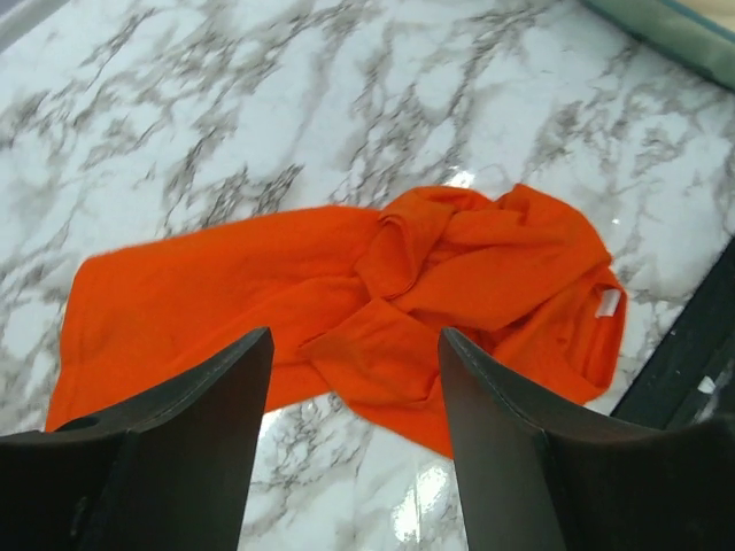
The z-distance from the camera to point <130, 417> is 7.6 centimetres.
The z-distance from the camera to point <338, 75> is 47.8 centimetres.
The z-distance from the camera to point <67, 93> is 46.1 centimetres.
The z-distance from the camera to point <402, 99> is 47.4 centimetres.
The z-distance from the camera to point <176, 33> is 48.3 centimetres.
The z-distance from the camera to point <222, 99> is 46.6 centimetres.
